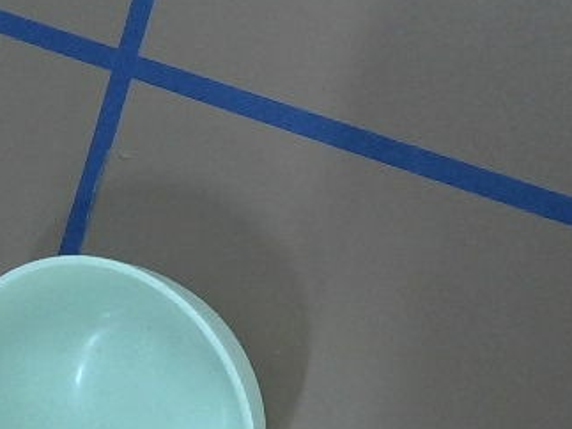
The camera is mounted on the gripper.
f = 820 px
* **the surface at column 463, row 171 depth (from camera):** 30.6 centimetres.
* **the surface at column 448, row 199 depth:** 30.8 centimetres.
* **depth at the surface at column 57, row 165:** 36.2 centimetres.
